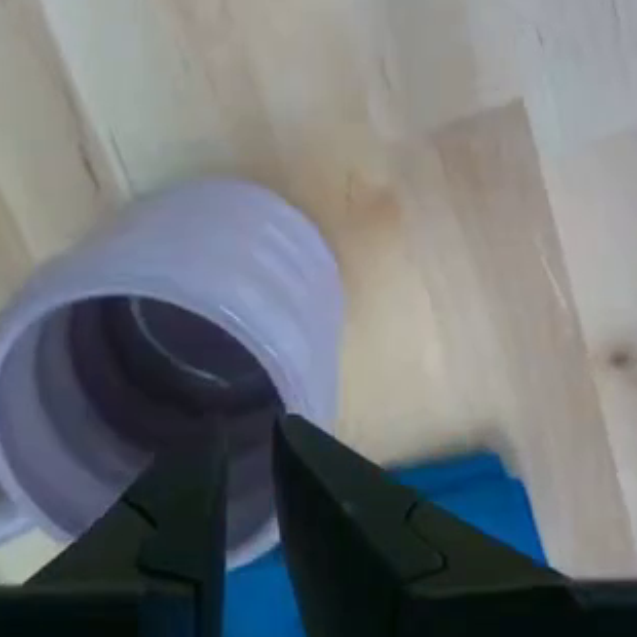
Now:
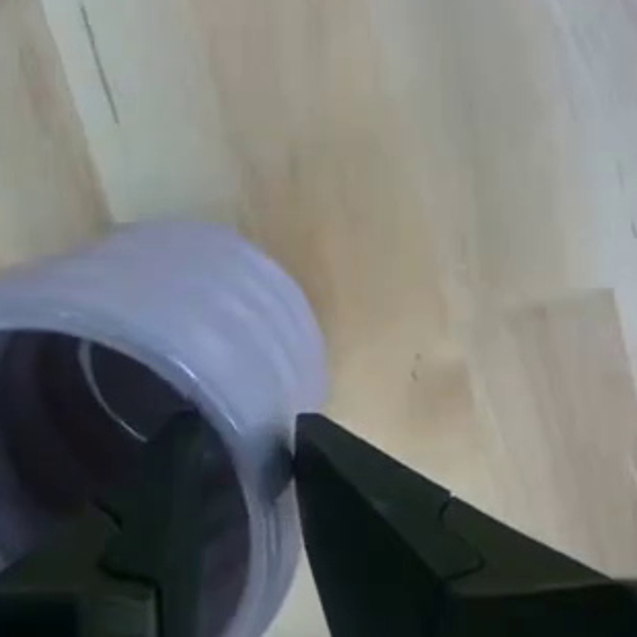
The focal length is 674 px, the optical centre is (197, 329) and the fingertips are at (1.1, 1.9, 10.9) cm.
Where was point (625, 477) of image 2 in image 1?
[542, 278]
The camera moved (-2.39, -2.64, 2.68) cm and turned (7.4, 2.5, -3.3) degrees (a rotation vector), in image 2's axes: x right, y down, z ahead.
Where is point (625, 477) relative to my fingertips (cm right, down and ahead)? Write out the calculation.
In image 1: (542, 278)
Lens distortion: small
With the camera's turn undone = (542, 278) rotated by (-7.4, -2.5, 3.3) degrees = (506, 384)
Disparity in x = 506 − 625 = -119 px
Pixels from centre = 506 − 197 = 309 px
Depth = (focal length × move right − pixels from centre × move ahead) ÷ disparity = (674 × (-2.39) − 309 × 2.68) ÷ (-119) = (-1610.86 − 828.12) ÷ (-119) = -2438.98 ÷ (-119) = 20.5 cm
Right of the camera ≈ 13.2 cm
Down from the camera ≈ 4.6 cm
From the fingertips = (right, down, depth) − fingertips = (13.2, 4.6, 20.5) − (1.1, 1.9, 10.9) = (12.1, 2.7, 9.6) cm
Between the fingers? no
